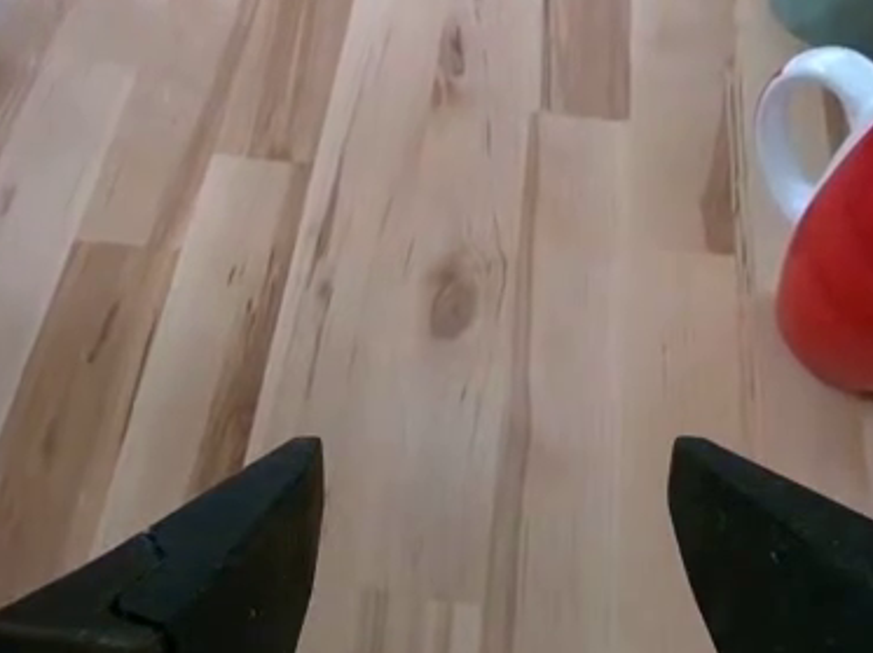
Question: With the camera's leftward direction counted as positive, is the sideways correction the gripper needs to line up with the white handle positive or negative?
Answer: Negative

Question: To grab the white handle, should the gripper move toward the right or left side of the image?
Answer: Right

